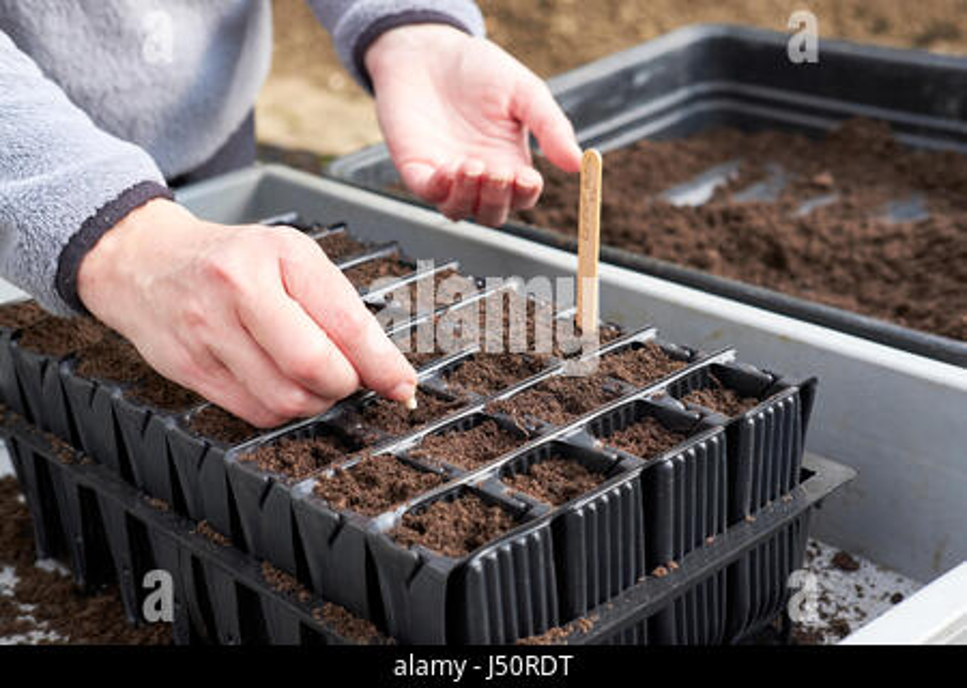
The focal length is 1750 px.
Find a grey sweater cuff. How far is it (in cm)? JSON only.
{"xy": [95, 235], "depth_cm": 80.8}
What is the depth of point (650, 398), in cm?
80.1
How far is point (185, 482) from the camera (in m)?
0.800
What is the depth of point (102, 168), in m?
0.819
